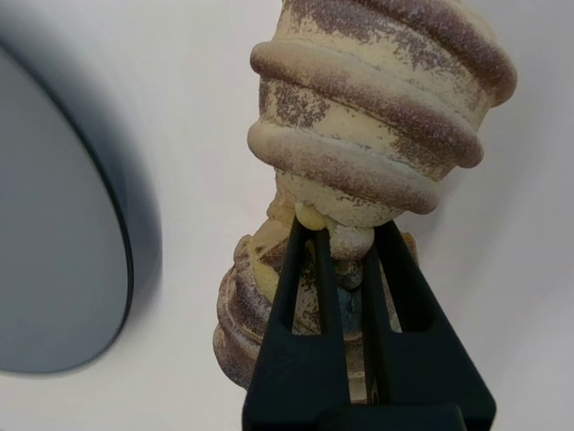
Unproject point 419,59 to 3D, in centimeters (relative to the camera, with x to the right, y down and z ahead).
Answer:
(2.7, -3.2, 8.4)

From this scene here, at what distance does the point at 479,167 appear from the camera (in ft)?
0.52

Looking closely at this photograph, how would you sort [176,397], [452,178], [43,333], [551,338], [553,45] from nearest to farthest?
[553,45] < [452,178] < [551,338] < [43,333] < [176,397]

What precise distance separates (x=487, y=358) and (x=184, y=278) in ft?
0.53

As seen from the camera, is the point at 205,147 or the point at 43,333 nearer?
the point at 205,147

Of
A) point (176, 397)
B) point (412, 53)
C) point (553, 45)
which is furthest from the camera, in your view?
point (176, 397)

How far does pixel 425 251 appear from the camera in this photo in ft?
0.59

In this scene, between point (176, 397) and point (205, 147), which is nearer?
point (205, 147)

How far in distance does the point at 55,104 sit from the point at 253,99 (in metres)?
0.08

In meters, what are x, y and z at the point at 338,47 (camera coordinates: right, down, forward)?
(0.011, -0.035, 0.086)

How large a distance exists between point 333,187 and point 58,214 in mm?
178

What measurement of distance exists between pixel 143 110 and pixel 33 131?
53 millimetres

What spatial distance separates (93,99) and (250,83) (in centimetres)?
7.6

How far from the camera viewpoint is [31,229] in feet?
0.76

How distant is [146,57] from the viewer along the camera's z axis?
176 mm

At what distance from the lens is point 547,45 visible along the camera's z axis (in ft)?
0.44

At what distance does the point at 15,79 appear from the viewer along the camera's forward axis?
0.592ft

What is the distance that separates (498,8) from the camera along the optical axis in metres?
0.13

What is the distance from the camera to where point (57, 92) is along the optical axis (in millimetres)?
196

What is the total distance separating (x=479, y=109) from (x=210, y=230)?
14.4 cm

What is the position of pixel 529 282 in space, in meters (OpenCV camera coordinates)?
(0.106, 0.029, 0.174)

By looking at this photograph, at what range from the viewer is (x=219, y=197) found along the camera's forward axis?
198 millimetres

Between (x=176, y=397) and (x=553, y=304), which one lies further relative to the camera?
(x=176, y=397)
